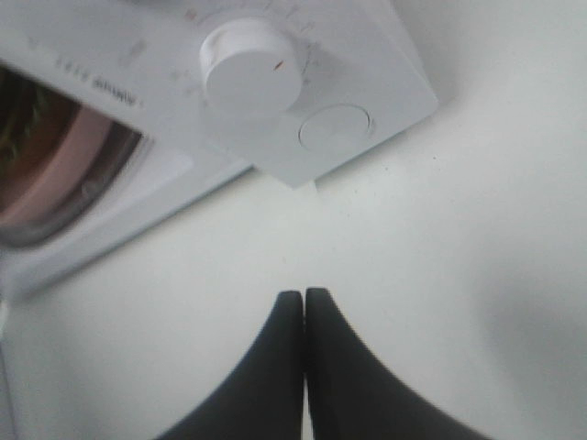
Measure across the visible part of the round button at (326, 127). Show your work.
Actual size ≈ 3.6 cm
Edges: (301, 127), (370, 127)
Size in the image = 370 - 301 = 69 px
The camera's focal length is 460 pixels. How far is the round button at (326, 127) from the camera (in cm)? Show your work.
Distance from the camera = focal length · actual size / size in the image = 460 · 3.6 / 69 = 24.0 cm
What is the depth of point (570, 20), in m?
0.226
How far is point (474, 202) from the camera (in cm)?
22.1
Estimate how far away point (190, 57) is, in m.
0.173
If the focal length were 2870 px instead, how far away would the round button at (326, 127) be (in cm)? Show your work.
Distance from the camera = focal length · actual size / size in the image = 2870 · 3.6 / 69 = 149.7 cm
